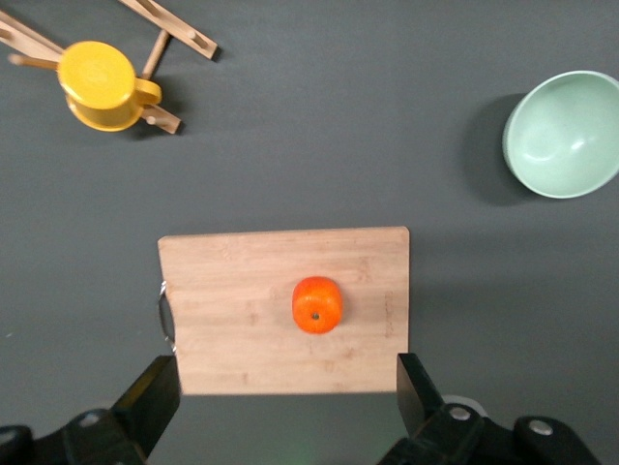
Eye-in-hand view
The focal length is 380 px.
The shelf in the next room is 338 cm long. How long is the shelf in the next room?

The shelf in the next room is 338 cm long.

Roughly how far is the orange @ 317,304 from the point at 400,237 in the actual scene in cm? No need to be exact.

about 14 centimetres

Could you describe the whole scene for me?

A wooden cutting board with a round orange-red fruit on it lies on a grey surface. A yellow mug sits on a wooden rack at the upper left, and a bowl is at the upper right. Two black gripper fingers reach in from the bottom.

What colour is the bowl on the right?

Pale mint green

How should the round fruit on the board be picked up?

Gently, without squeezing it

